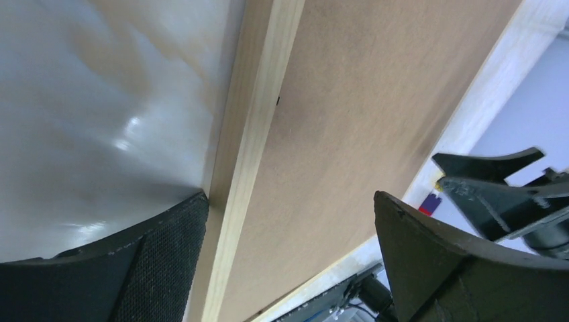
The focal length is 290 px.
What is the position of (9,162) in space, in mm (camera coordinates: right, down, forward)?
(-81, 0, 83)

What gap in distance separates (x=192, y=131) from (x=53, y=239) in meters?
0.063

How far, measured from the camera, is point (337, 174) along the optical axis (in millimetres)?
233

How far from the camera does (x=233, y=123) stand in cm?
12.6

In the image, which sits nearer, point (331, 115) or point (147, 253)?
point (147, 253)

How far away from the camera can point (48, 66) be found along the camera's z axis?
7.7 centimetres

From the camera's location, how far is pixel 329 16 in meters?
0.133

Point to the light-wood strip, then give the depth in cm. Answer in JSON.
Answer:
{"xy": [248, 154], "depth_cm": 13.4}

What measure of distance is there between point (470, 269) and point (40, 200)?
0.128 meters

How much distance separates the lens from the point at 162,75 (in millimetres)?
99

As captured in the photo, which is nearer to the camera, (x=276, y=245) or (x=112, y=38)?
(x=112, y=38)

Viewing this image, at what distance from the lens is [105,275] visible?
66 mm

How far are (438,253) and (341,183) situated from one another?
0.168 meters

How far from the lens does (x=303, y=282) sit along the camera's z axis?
34.5 cm

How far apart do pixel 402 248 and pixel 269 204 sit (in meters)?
0.094

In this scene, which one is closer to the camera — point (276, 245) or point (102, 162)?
point (102, 162)

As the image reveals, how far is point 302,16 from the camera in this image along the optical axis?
123mm

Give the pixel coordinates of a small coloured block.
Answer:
(426, 201)

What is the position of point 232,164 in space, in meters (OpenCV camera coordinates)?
(-0.026, 0.002, 0.132)

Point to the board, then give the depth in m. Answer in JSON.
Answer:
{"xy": [349, 134], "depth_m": 0.210}
